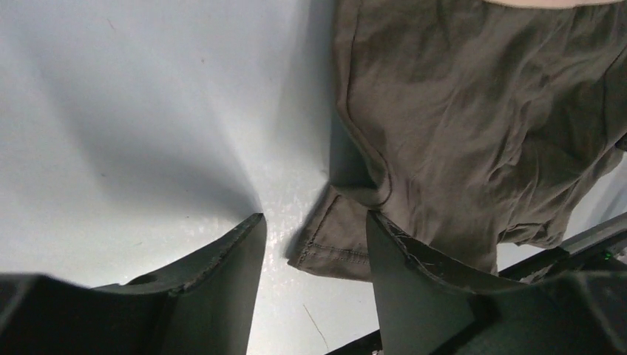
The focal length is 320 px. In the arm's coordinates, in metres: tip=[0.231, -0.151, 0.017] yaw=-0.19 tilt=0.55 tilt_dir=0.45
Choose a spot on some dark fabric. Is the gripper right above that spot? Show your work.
Dark fabric: at (482, 88)
Going straight down, the gripper lands at: (302, 205)
Error right in the image ≈ 0.102 m
Error up in the image ≈ 0.046 m
Image right, in the arm's axes = (cos(yaw), sin(yaw)) = (cos(-0.19), sin(-0.19)) = (0.982, -0.189)
Image up, in the arm's axes = (-sin(yaw), cos(yaw)) = (0.189, 0.982)
Move = error right × image right + error up × image up = 0.102 × (0.982, -0.189) + 0.046 × (0.189, 0.982) = (0.109, 0.026) m
Goal = tip + move = (0.231, -0.151) + (0.109, 0.026) = (0.340, -0.125) m
Distance to move = √(0.109² + 0.026²) = 0.112 m
Lined up (within 0.02 m)? 0.112 ≥ 0.02, so no
